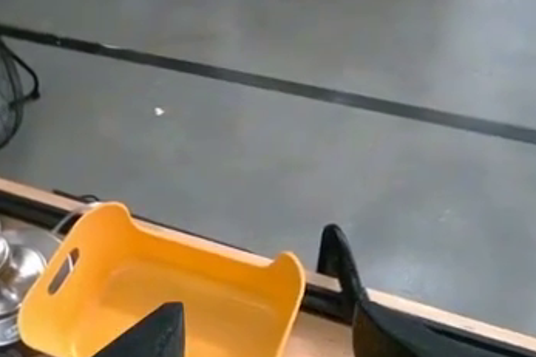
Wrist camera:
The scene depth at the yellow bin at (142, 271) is 484 mm.
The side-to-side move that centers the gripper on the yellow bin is 95 mm left.
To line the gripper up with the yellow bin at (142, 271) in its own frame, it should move 95 mm left and 147 mm down.
